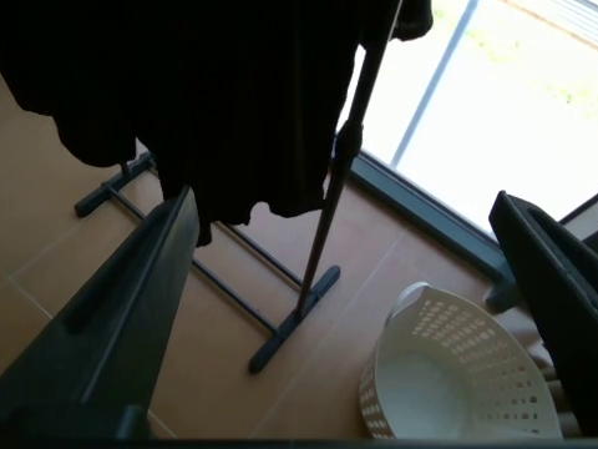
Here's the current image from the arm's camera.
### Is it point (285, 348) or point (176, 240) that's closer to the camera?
Point (176, 240)

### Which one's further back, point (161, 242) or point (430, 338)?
Point (430, 338)

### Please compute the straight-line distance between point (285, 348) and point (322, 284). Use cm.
Approx. 22 cm

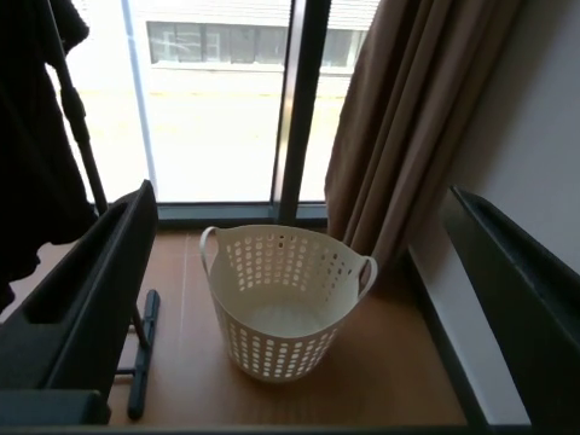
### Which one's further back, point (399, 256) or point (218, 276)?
Point (399, 256)

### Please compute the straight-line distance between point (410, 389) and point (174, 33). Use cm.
Approx. 136 cm

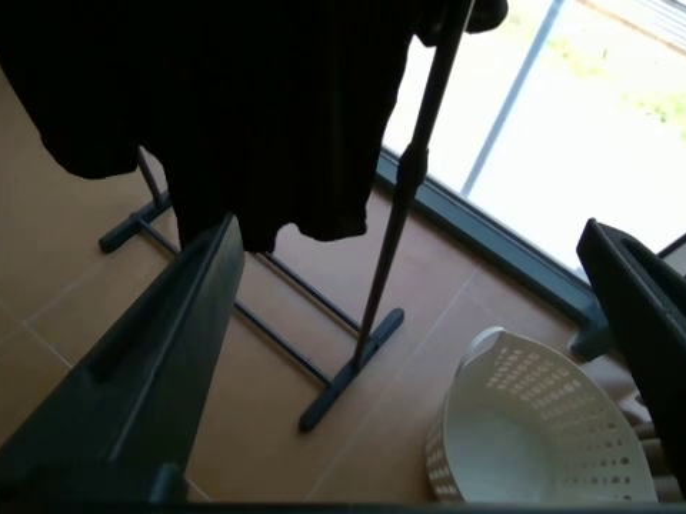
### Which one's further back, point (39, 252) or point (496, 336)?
Point (39, 252)

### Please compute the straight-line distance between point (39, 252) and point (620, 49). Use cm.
Approx. 154 cm

